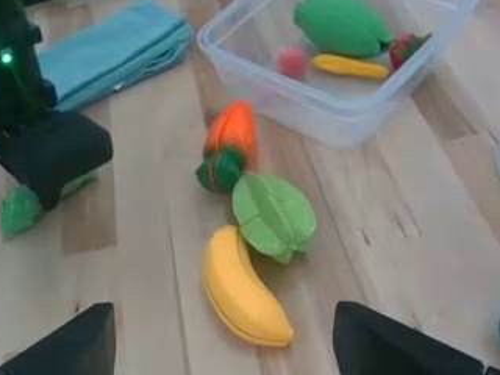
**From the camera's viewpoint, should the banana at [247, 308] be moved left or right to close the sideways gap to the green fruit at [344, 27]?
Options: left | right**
right

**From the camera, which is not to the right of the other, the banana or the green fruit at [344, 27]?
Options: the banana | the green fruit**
the banana

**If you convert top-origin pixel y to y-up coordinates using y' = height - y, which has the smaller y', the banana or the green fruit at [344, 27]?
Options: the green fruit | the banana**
the banana

